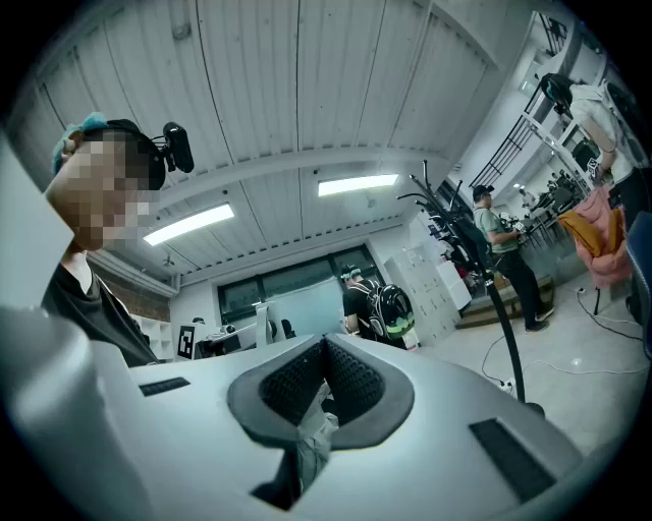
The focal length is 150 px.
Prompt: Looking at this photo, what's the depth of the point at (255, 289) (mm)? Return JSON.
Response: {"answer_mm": 3162}

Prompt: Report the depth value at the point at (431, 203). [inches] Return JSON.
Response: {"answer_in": 31}

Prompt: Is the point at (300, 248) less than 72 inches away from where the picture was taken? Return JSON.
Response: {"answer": false}

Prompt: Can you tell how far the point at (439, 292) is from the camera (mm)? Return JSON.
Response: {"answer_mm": 2554}

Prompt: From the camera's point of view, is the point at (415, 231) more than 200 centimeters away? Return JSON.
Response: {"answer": true}

